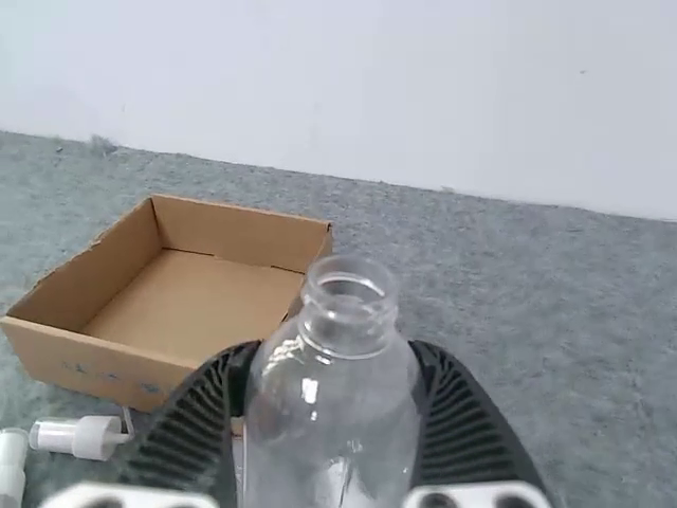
[request] From this vantage point, how far off is the spot at pixel <128, 460>?
[a] 11.3cm [b] 8.0cm
[reply] [b]
[request] What depth does the camera see the spot at pixel <264, 31> at?
[a] 97.9cm [b] 45.8cm
[reply] [b]
[request] How far is the spot at pixel <223, 78> from me, looking through this camera?
[a] 34.7cm [b] 49.8cm [c] 71.4cm [d] 24.2cm
[reply] [b]
[request] How far into the scene is the spot at pixel <167, 430>, counting from the camera?
[a] 2.6cm [b] 8.8cm [c] 4.8cm [d] 16.2cm
[reply] [b]
[request] Where along the depth axis is the spot at pixel <113, 481>, counting from the camera?
[a] 15.4cm [b] 7.5cm
[reply] [b]
[request] Estimate depth: the spot at pixel <515, 468>.
[a] 34.0cm [b] 3.9cm [c] 8.1cm [d] 16.6cm
[reply] [c]
